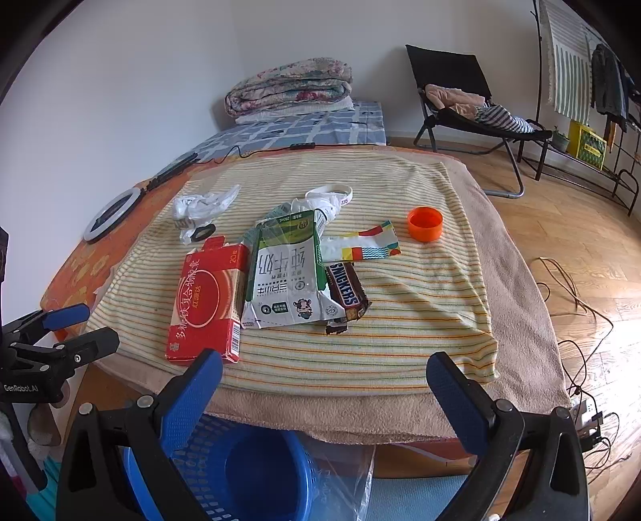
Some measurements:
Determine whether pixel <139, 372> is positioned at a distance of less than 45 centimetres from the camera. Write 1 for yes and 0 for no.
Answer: 1
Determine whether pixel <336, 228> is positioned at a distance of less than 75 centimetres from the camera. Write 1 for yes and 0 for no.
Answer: 1
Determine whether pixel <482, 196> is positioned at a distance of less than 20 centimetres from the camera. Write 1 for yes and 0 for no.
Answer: 0
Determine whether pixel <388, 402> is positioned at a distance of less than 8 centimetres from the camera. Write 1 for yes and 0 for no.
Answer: 0
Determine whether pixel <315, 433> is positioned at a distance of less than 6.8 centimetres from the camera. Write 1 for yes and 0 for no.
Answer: 0
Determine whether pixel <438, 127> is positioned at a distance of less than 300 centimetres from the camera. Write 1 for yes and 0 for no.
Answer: 1
